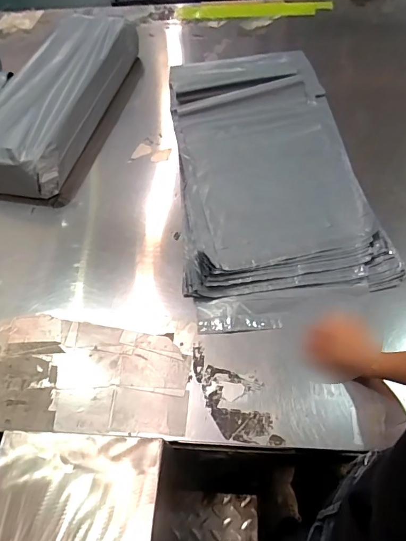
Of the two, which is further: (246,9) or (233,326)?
(246,9)

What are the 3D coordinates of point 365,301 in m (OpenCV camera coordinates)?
(0.303, 0.058, 0.727)

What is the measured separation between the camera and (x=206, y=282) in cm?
75.0

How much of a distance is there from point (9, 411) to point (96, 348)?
172 millimetres

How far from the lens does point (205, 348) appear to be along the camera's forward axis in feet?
2.303

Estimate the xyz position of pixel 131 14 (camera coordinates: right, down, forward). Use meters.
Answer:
(-0.266, -0.961, 1.485)

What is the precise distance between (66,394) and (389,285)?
622 mm

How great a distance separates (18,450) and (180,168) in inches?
26.29

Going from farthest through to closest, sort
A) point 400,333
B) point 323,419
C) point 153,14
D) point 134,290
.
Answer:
point 153,14
point 134,290
point 400,333
point 323,419

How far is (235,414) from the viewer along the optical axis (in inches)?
24.97

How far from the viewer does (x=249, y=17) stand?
154.1cm

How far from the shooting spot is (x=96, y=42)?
115.5cm

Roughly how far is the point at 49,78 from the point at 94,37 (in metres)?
0.174

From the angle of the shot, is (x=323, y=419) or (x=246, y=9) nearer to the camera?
(x=323, y=419)

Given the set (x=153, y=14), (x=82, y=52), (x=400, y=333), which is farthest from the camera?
(x=153, y=14)

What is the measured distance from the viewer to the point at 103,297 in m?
0.772

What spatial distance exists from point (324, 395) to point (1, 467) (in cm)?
49.3

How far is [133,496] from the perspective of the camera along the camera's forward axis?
524mm

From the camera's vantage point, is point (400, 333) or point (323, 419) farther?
point (400, 333)

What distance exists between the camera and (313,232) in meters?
0.835

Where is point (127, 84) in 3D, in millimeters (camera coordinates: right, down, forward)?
(-239, -589, 1252)

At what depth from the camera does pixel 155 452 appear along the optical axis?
0.545 metres

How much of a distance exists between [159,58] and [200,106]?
429 mm
